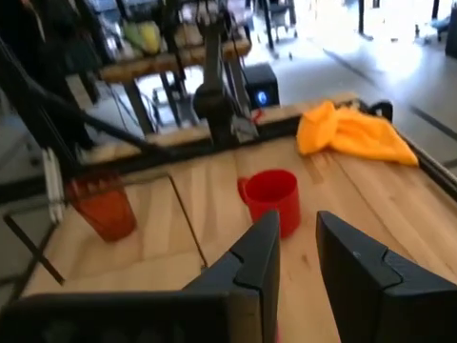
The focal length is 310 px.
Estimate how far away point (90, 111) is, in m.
1.726
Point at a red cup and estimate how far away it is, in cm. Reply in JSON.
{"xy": [269, 190], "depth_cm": 53.9}
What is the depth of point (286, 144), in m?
0.754
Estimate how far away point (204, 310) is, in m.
0.035
